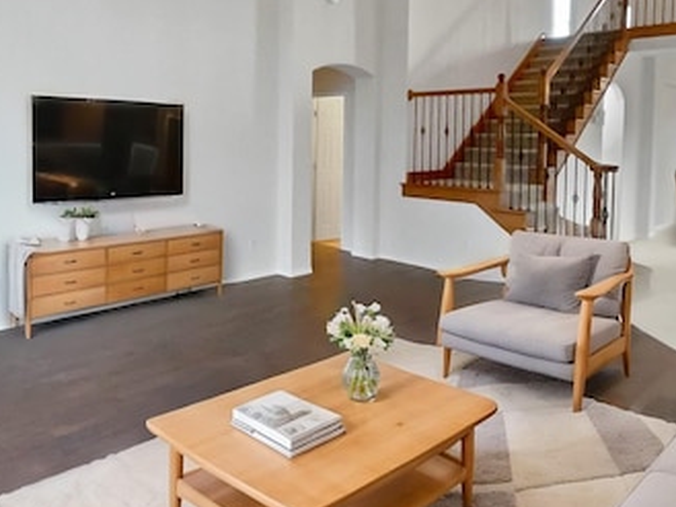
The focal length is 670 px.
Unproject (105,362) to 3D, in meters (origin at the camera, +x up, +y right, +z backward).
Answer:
(-0.71, -1.53, -4.27)

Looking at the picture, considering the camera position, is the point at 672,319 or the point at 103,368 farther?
the point at 672,319

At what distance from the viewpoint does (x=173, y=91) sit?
19.6 feet

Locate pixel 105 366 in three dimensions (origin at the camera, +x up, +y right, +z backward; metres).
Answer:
(-0.73, -1.50, -4.20)

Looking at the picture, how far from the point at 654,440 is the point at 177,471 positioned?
2.34 meters

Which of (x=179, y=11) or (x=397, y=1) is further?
(x=397, y=1)

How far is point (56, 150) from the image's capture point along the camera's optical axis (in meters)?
5.03

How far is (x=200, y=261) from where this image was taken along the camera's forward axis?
6020mm

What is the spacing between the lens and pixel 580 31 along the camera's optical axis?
9.05 metres

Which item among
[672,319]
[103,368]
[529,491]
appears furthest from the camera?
[672,319]

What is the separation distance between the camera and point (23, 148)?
4.86 metres

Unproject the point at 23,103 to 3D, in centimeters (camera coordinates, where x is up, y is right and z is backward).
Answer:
(114, -239, -482)

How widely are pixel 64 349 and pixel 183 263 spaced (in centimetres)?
159

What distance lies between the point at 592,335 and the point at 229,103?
13.4 feet

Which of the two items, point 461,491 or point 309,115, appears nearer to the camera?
point 461,491

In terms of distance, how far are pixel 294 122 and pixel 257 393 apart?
4698 millimetres

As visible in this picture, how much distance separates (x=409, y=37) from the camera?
309 inches

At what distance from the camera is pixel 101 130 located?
534cm

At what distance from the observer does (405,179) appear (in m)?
8.03

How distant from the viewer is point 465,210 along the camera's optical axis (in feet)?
25.6

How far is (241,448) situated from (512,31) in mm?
8753

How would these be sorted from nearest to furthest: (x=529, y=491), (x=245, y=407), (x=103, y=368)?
(x=245, y=407)
(x=529, y=491)
(x=103, y=368)

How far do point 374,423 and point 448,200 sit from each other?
527 cm
